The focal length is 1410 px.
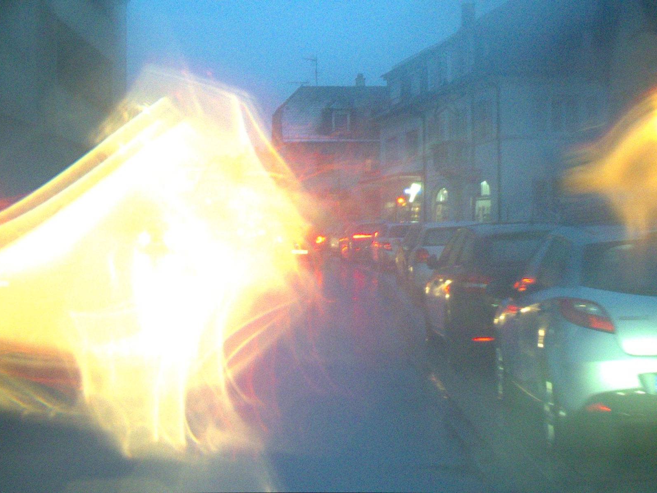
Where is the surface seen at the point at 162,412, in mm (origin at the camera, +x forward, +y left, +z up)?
(11326, 1336, -1327)

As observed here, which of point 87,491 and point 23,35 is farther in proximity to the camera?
point 23,35

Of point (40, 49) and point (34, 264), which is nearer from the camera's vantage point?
point (34, 264)

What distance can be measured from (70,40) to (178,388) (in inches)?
978

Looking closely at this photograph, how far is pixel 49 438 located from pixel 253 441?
1429 millimetres

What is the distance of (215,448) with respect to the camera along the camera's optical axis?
942 cm

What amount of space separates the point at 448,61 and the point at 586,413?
198ft

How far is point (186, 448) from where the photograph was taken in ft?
31.2

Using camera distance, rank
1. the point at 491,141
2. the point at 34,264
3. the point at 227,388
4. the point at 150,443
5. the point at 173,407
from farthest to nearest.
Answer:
the point at 491,141 → the point at 34,264 → the point at 227,388 → the point at 173,407 → the point at 150,443

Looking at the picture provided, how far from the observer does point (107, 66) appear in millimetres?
45352

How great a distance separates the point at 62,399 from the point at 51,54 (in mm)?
25171

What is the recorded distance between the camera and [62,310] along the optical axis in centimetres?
2754

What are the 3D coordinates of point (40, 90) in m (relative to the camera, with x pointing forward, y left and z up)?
(32.57, 6.69, 3.61)

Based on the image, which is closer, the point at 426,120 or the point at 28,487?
the point at 28,487

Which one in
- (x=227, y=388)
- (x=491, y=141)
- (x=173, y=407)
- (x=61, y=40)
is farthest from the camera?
(x=491, y=141)

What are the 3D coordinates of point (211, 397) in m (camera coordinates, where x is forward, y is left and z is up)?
(12.03, 1.00, -1.28)

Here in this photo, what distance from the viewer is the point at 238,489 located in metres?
8.34

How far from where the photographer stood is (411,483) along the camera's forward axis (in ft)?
27.7

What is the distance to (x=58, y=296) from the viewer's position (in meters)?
27.6

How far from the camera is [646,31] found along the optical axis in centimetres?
3996

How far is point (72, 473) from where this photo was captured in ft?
27.5

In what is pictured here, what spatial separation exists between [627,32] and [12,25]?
18799 millimetres

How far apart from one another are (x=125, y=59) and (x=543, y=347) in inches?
1747
